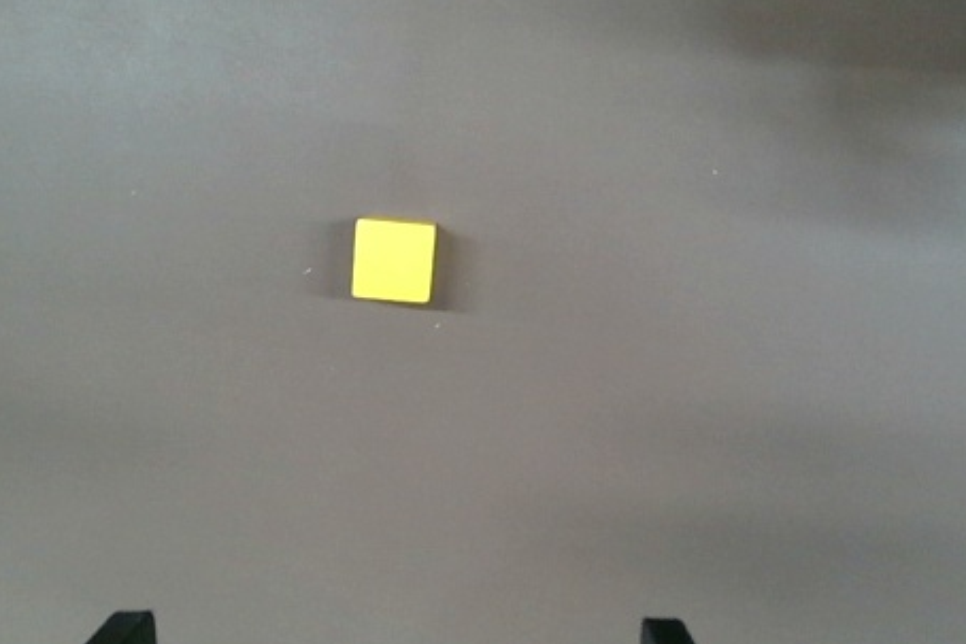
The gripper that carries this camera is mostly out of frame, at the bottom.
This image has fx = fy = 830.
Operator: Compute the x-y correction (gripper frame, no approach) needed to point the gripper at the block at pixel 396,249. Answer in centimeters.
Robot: Left by 2.6 centimeters; up by 7.4 centimeters.
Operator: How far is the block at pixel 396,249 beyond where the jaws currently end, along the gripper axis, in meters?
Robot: 0.367 meters.
